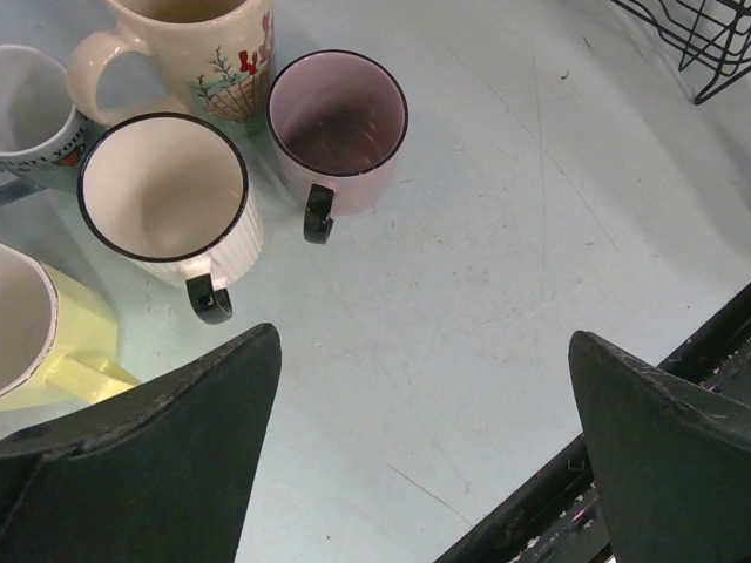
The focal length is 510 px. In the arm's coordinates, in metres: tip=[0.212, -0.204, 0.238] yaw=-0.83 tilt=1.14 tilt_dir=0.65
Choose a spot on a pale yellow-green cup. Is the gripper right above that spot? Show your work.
Pale yellow-green cup: pixel (21, 327)
Going straight down, the gripper lands at: (366, 384)
Offset right in the picture: about -0.194 m
Offset up in the picture: about 0.025 m
Picture right, in the arm's axes = (cos(yaw), sin(yaw)) = (cos(-0.83), sin(-0.83)) = (0.675, -0.738)
Picture up, in the arm's axes = (-sin(yaw), cos(yaw)) = (0.738, 0.675)
Move = offset right * picture right + offset up * picture up = -0.194 * (0.675, -0.738) + 0.025 * (0.738, 0.675) = (-0.113, 0.160) m
Goal = tip + move = (0.212, -0.204) + (-0.113, 0.160) = (0.099, -0.044) m
Distance to move = sqrt((-0.113)^2 + 0.160^2) = 0.196 m
Lined up (within 0.02 m)? 0.196 >= 0.02, so no
